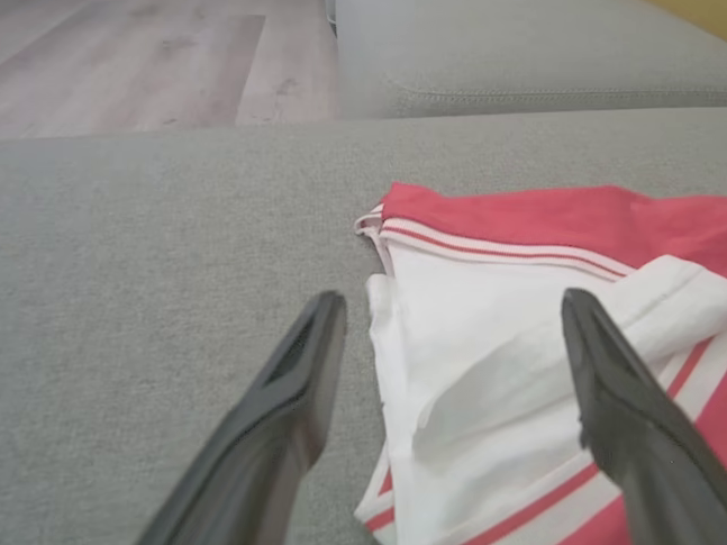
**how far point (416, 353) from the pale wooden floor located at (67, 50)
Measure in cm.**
roughly 204.2 centimeters

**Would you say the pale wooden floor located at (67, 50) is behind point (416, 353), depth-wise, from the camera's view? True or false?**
true

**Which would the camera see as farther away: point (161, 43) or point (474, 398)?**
Looks like point (161, 43).

